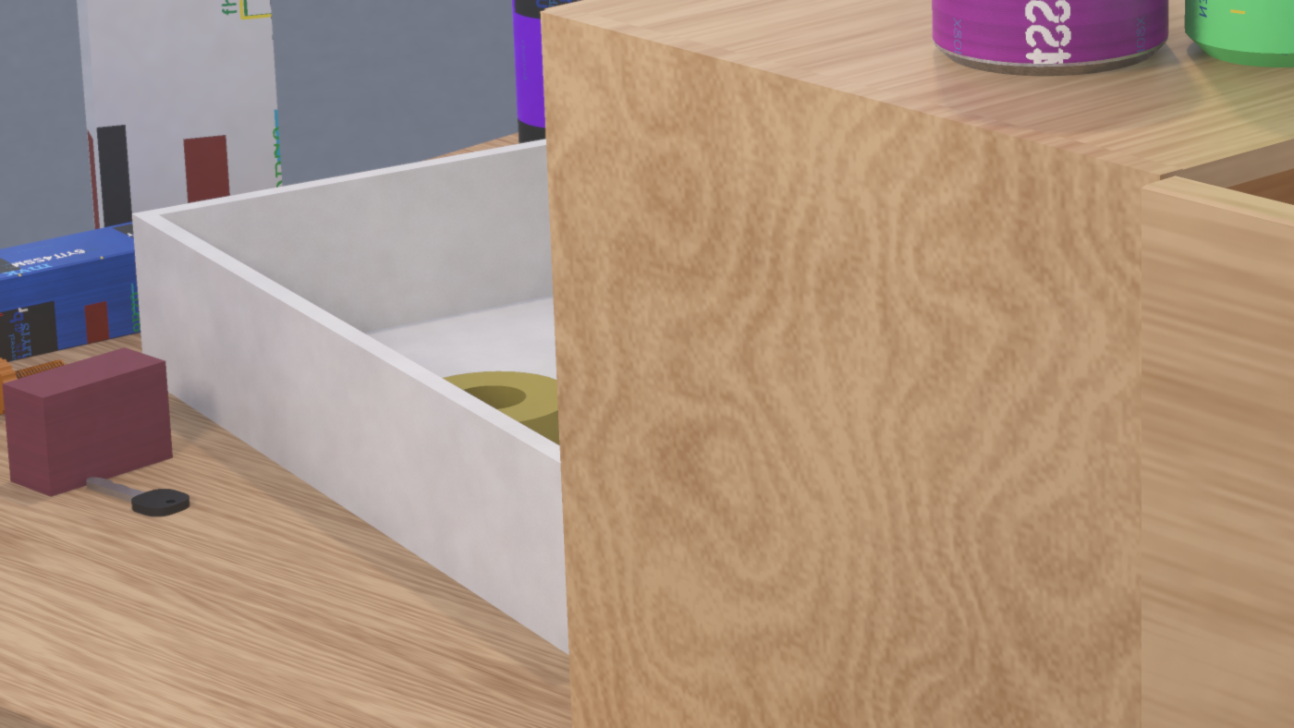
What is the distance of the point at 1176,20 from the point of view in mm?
1424

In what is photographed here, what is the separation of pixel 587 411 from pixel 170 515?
13.43 inches

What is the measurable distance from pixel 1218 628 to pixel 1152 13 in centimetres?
21.2

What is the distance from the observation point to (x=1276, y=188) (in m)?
1.716

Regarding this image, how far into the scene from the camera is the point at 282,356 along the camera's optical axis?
71.48 inches

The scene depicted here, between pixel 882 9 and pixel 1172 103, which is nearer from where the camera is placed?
pixel 1172 103

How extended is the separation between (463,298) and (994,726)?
69.7cm

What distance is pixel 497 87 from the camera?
16.607 feet

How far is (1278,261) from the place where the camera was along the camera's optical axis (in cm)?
121.2

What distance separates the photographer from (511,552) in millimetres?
1655

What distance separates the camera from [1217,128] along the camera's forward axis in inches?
51.11

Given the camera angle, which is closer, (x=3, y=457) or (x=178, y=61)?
(x=3, y=457)

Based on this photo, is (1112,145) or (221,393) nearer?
(1112,145)

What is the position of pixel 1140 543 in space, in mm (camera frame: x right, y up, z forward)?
(144, -53, 1293)

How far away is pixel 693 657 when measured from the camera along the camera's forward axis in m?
1.480

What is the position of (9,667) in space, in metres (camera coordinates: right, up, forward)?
(-0.236, -0.112, 1.636)

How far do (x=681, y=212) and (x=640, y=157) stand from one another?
0.082ft
